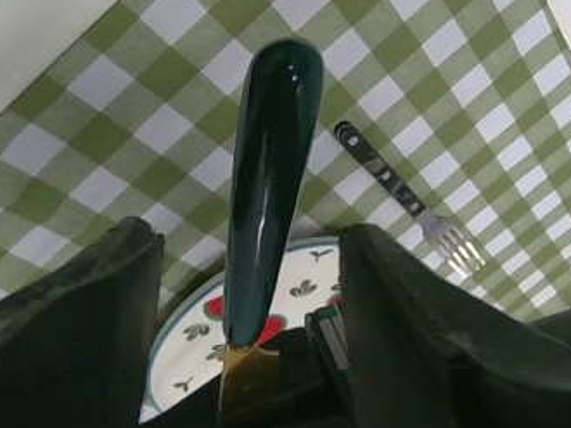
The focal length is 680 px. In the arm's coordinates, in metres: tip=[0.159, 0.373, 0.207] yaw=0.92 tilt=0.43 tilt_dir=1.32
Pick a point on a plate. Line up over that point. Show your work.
Plate: at (186, 359)
Spot straight below the gripper: (248, 226)
Offset right in the image ≈ 0.021 m, after correcting for the viewing angle (in raw pixels, the point is left of the landing spot)
Offset up in the image ≈ -0.330 m
Image right, in the arm's axes = (cos(yaw), sin(yaw)) = (cos(0.92), sin(0.92)) = (0.606, 0.796)
Image up, in the arm's axes = (-sin(yaw), cos(yaw)) = (-0.796, 0.606)
Move = offset right × image right + offset up × image up = 0.021 × (0.606, 0.796) + (-0.330) × (-0.796, 0.606) = (0.275, -0.183) m
Target = tip + move = (0.159, 0.373) + (0.275, -0.183) = (0.434, 0.190) m
Length of the move = √(0.275² + (-0.183)²) = 0.330 m
Lined up before the move (within 0.02 m)? 0.330 ≥ 0.02, so no
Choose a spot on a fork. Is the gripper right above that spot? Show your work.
Fork: at (443, 233)
Spot straight below the gripper: (248, 226)
Offset right in the image ≈ 0.236 m
Offset up in the image ≈ -0.288 m
Image right, in the arm's axes = (cos(yaw), sin(yaw)) = (cos(0.92), sin(0.92)) = (0.606, 0.796)
Image up, in the arm's axes = (-sin(yaw), cos(yaw)) = (-0.796, 0.606)
Move = offset right × image right + offset up × image up = 0.236 × (0.606, 0.796) + (-0.288) × (-0.796, 0.606) = (0.372, 0.013) m
Target = tip + move = (0.159, 0.373) + (0.372, 0.013) = (0.531, 0.386) m
Length of the move = √(0.372² + 0.013²) = 0.372 m
Lined up (within 0.02 m)? 0.372 ≥ 0.02, so no
